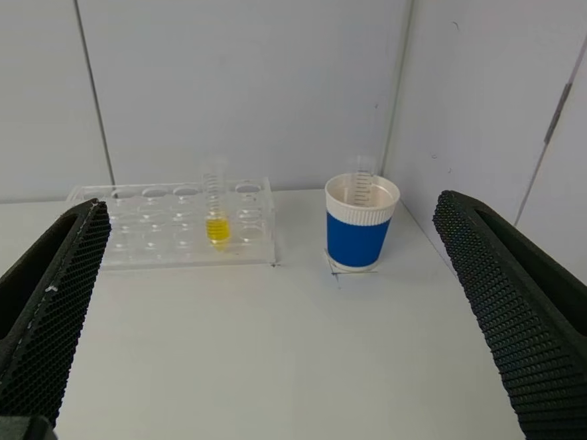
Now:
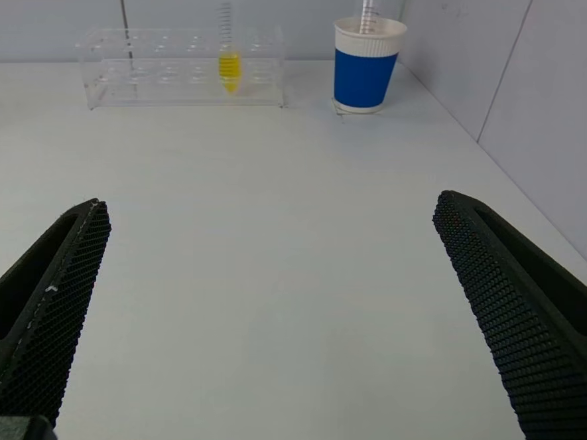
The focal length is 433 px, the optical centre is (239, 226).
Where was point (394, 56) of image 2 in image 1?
[388, 221]
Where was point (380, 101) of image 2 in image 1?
[375, 259]
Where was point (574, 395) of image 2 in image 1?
on the gripper
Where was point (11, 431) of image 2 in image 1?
on the gripper
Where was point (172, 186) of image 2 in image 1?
[162, 401]
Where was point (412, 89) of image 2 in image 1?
[407, 230]
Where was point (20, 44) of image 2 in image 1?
[1, 187]
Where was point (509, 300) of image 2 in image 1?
on the gripper
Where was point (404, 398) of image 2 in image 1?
out of view
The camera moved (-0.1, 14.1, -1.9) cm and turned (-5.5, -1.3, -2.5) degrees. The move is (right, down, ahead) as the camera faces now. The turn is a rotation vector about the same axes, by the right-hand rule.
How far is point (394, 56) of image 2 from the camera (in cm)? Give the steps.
In image 1: (388, 221)
Lens distortion: small
Without the rotation = (388, 221) rotated by (5.5, 1.3, 2.5) degrees = (401, 186)
Disparity in y = 186 - 56 = 130 px
Pixels from centre = 186 - 226 = -40 px
Depth = (focal length · move down - pixels from centre · move ahead) / disparity = (433 · 14.1 - (-40) · (-1.9)) / 130 = (6105.3 - 76) / 130 = 6029.3 / 130 = 46.4 cm
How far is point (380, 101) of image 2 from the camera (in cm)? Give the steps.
In image 1: (375, 259)
Lens distortion: small
Without the rotation = (375, 259) rotated by (5.5, 1.3, 2.5) degrees = (385, 224)
Disparity in y = 224 - 101 = 123 px
Pixels from centre = 224 - 226 = -2 px
Depth = (focal length · move down - pixels from centre · move ahead) / disparity = (433 · 14.1 - (-2) · (-1.9)) / 123 = (6105.3 - 3.8) / 123 = 6101.5 / 123 = 49.6 cm
